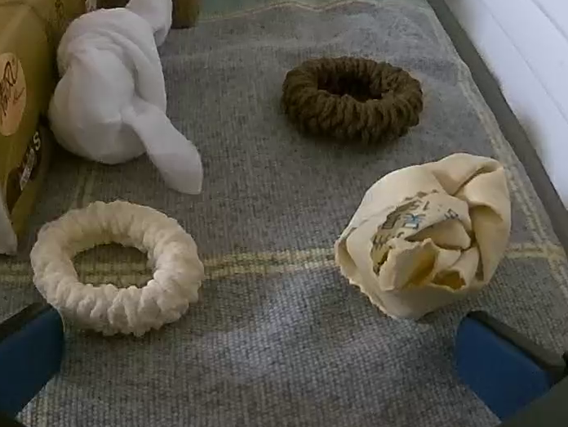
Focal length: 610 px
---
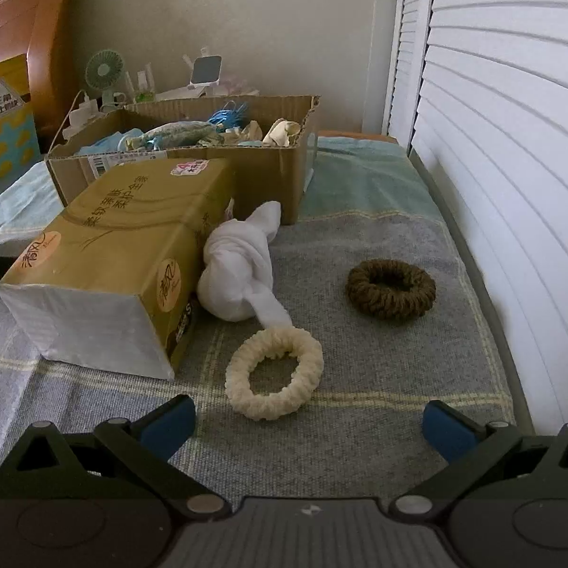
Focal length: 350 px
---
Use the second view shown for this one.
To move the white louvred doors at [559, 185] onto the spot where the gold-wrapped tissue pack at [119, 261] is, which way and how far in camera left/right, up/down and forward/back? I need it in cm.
20.9 centimetres to the left, then 4.4 centimetres down, then 0.6 centimetres back
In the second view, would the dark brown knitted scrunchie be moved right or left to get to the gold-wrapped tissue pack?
left
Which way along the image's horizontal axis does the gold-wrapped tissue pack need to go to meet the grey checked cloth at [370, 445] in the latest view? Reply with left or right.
right
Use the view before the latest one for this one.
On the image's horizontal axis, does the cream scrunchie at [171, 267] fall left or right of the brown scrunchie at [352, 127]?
left
